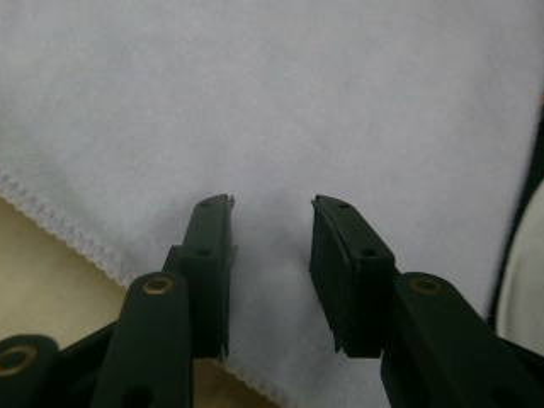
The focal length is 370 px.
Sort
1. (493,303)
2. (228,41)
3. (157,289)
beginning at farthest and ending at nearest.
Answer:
(493,303), (228,41), (157,289)

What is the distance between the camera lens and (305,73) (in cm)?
18.8

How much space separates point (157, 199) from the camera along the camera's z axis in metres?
0.134

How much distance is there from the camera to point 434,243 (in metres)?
0.192

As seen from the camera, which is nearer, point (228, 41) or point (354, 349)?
point (354, 349)

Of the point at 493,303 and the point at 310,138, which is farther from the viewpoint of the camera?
the point at 493,303

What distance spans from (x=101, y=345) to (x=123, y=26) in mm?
147

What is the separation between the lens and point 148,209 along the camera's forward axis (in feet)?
0.425

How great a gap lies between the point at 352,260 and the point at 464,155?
166 millimetres

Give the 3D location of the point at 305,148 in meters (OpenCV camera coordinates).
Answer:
(0.015, -0.026, 0.175)

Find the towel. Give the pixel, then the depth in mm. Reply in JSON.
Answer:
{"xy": [216, 102], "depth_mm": 165}

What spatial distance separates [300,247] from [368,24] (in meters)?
0.141

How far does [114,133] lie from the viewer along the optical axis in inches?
5.40

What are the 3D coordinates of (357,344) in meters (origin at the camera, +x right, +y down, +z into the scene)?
(0.018, 0.030, 0.082)

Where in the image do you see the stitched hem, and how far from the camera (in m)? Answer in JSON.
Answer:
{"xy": [4, 179], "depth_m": 0.105}

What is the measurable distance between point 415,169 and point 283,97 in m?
0.079

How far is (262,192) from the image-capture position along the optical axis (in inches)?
6.35

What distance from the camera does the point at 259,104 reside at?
0.172 meters

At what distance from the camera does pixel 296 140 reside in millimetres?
174
